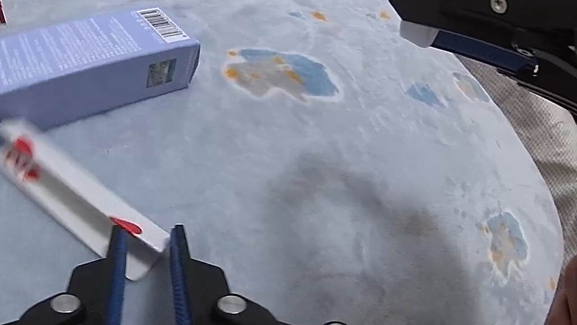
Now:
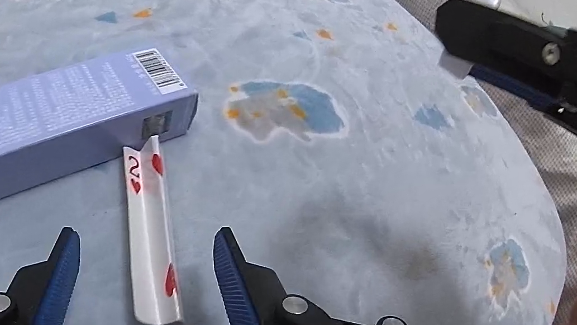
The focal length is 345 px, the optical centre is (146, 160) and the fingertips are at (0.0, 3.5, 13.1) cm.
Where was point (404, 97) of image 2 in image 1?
[397, 74]
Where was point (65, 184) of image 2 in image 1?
[67, 129]
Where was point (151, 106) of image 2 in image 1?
[157, 52]
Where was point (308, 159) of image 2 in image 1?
[306, 118]
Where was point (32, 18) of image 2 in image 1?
out of view
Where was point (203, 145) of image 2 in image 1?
[203, 99]
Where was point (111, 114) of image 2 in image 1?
[119, 57]
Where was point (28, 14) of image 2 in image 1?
out of view
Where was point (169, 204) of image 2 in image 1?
[170, 147]
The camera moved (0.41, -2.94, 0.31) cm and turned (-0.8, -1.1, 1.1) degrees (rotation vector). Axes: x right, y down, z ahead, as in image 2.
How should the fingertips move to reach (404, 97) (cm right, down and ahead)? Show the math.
Same point in image 1: (397, 74)
Lens distortion: too large to triangulate
Estimated depth ≈ 23.0 cm
Right of the camera ≈ 22.0 cm
Down from the camera ≈ -5.4 cm
Offset = (right, down, depth) - fingertips = (22.0, -5.4, 23.0) - (0.0, 3.5, 13.1) = (22.0, -8.9, 9.9) cm
Between the fingers? no
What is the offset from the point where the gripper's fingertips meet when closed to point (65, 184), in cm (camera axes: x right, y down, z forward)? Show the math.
Same point in image 1: (67, 129)
Lens distortion: small
With the camera's turn undone = (67, 129) rotated by (0.8, 1.1, -1.1) degrees = (73, 126)
Disparity in y = 126 - 184 = -58 px
Pixels from centre = 126 - 160 = -34 px
Depth = (focal length * move down - pixels from centre * move ahead) / disparity = (345 * (-2.94) - (-34) * 0.31) / (-58) = (-1014.3 - (-10.54)) / (-58) = -1003.76 / (-58) = 17.3 cm
Right of the camera = (x - centre x) * depth / focal length = (65 - 146) * 17.3 / 345 = -4.1 cm
Down from the camera = (y - centre y) * depth / focal length = (184 - 160) * 17.3 / 345 = 1.2 cm
Offset = (right, down, depth) - fingertips = (-4.1, 1.2, 17.3) - (0.0, 3.5, 13.1) = (-4.1, -2.3, 4.2) cm
Between the fingers? no
